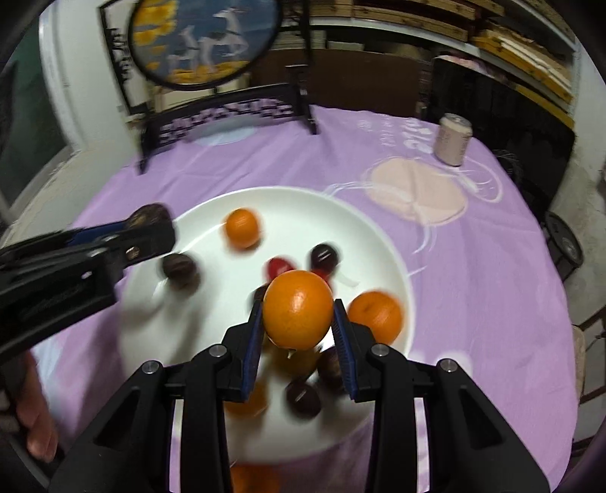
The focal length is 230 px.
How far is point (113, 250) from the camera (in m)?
0.07
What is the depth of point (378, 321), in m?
0.15
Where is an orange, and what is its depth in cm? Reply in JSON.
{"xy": [297, 302], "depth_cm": 10.5}
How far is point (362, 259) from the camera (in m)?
0.21
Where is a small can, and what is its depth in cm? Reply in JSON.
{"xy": [455, 132], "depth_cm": 30.0}
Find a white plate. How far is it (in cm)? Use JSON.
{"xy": [167, 325], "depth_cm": 18.5}
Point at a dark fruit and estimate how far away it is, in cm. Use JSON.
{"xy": [302, 396], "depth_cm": 12.7}
